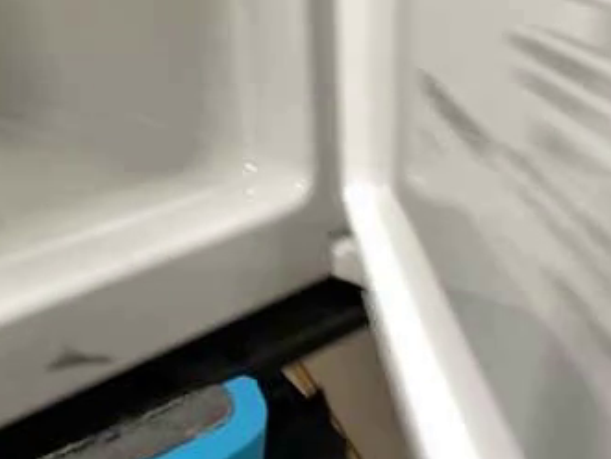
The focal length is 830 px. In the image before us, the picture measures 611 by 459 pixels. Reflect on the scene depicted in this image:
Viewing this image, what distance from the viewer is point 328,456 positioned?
0.909 ft

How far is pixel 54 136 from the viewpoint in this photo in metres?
0.369

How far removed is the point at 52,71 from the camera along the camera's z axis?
371mm

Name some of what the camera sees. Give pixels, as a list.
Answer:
- sill [2,371]

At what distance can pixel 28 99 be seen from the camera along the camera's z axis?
0.392 m

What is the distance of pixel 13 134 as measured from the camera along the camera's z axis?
1.239ft

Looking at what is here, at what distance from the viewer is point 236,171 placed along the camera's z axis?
0.300m

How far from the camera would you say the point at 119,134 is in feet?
1.132
